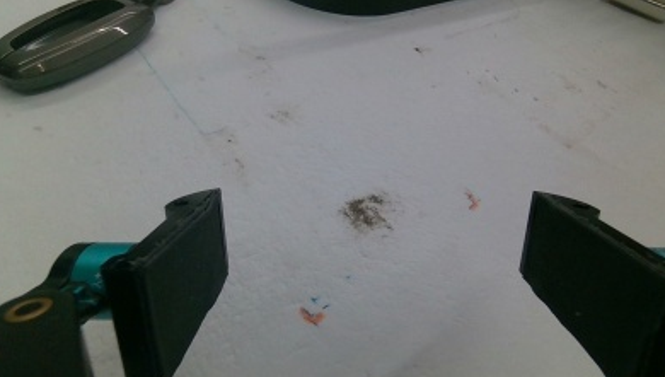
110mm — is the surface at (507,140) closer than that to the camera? nope
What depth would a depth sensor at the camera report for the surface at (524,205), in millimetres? Approximately 188mm.
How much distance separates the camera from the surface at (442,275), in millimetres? Estimated at 156mm.
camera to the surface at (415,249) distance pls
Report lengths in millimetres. 161mm or so.
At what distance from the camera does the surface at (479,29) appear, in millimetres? Roughly 312mm from the viewpoint.
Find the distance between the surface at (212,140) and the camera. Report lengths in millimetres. The camera is 185mm from the surface at (212,140).
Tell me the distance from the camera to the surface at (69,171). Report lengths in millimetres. I'd say 161mm.
